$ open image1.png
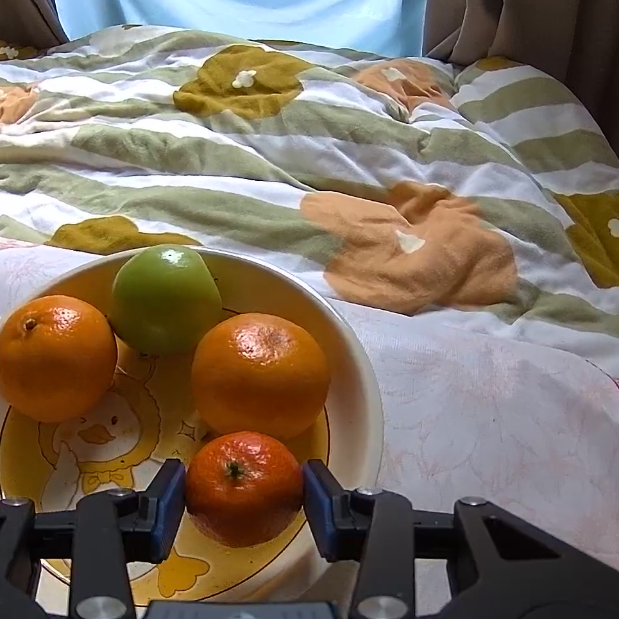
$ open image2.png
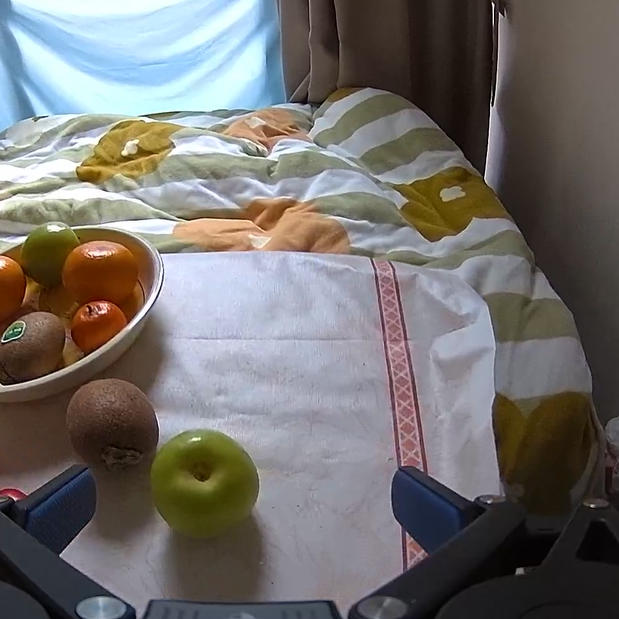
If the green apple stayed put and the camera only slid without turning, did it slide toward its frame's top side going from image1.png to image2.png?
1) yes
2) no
1) yes

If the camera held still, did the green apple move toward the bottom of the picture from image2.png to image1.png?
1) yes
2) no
2) no

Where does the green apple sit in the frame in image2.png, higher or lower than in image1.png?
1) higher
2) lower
2) lower

